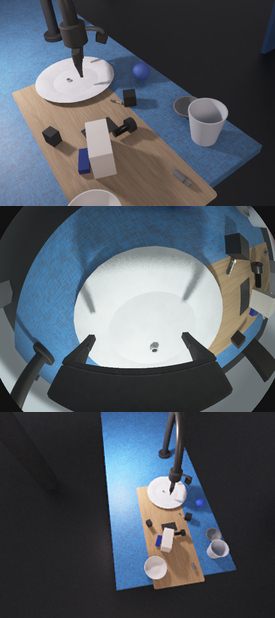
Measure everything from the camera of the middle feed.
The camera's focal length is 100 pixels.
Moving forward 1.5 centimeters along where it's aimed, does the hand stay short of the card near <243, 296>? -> yes
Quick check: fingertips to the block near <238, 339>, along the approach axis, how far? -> 0.012 meters from the fingertips.
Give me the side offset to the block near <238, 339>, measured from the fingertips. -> Looks like 0.269 meters to the right.
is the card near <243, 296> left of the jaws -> no
